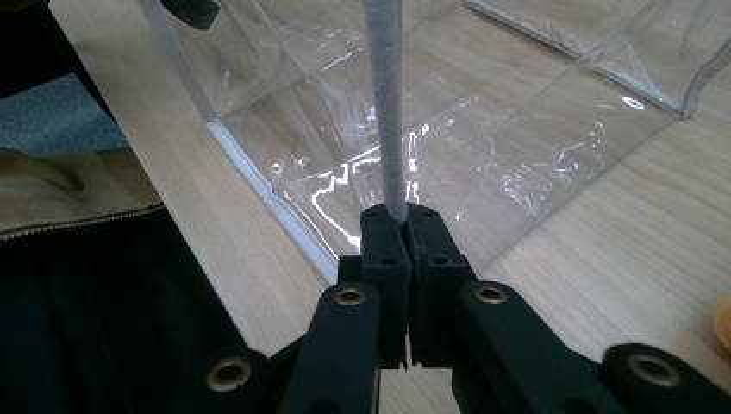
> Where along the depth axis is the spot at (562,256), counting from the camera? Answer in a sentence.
Looking through the camera, the spot at (562,256) is about 19.3 centimetres away.
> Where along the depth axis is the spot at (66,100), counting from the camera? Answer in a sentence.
Looking through the camera, the spot at (66,100) is about 136.9 centimetres away.
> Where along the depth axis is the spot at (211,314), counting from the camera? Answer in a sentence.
Looking through the camera, the spot at (211,314) is about 23.0 centimetres away.
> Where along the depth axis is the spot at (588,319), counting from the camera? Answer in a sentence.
Looking through the camera, the spot at (588,319) is about 17.5 centimetres away.
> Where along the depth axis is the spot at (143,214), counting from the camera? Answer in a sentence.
Looking through the camera, the spot at (143,214) is about 27.1 centimetres away.
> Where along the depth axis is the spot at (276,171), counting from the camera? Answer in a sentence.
Looking through the camera, the spot at (276,171) is about 23.9 centimetres away.
